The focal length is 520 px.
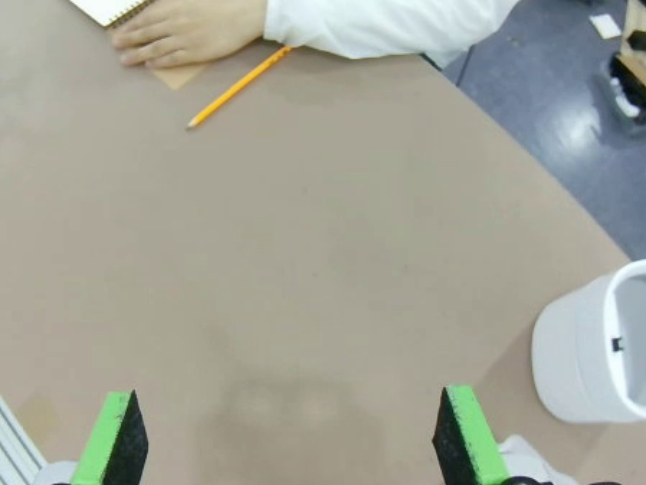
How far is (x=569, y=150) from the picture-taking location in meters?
1.650

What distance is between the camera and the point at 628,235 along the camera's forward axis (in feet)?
5.158

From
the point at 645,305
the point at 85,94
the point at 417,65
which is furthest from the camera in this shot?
the point at 417,65

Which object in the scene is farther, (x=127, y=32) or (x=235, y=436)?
(x=127, y=32)

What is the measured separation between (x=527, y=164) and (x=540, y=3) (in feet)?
5.664

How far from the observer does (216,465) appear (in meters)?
0.436

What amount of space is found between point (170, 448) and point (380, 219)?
30.0cm

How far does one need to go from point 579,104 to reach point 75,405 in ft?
6.076

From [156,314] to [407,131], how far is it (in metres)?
0.326

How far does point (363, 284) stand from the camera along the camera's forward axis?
501 millimetres

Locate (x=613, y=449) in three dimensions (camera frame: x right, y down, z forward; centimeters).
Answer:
(31.1, 21.6, 46.5)

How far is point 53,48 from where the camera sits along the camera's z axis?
567 millimetres

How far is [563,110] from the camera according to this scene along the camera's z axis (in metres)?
1.699

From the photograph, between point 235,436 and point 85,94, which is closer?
point 235,436

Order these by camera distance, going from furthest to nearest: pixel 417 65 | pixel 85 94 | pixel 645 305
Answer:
pixel 417 65 > pixel 85 94 > pixel 645 305

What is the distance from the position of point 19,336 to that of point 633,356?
0.622 meters

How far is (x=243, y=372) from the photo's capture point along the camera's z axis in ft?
1.527

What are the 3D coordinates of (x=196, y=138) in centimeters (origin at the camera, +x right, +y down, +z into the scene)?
(-13.3, -11.0, 53.7)

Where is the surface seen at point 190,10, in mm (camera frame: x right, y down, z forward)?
(-147, -263, 540)

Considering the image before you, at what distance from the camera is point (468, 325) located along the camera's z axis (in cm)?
49.7

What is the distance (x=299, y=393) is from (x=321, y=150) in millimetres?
248

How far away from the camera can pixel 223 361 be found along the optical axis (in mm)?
467

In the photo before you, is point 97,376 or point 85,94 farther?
point 85,94
